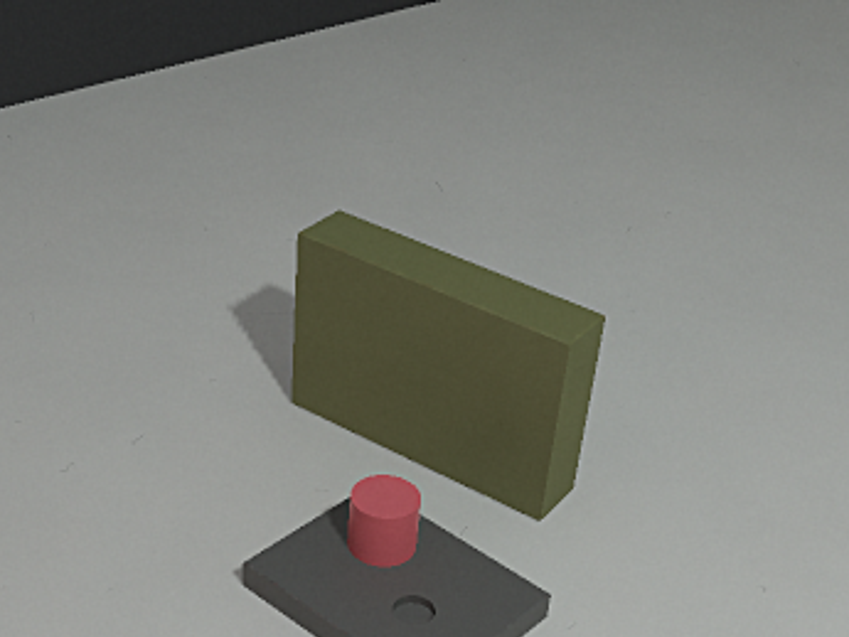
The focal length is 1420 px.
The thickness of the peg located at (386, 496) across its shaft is 0.9 inches.
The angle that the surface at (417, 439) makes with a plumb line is 0 deg.
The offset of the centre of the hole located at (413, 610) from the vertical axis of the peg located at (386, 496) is 1.2 inches.
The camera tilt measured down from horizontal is 31 deg.
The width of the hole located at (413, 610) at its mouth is 0.5 inches.
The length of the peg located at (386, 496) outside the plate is 0.8 inches.
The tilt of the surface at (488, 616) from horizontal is 0 deg.
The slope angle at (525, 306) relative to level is 0 deg.
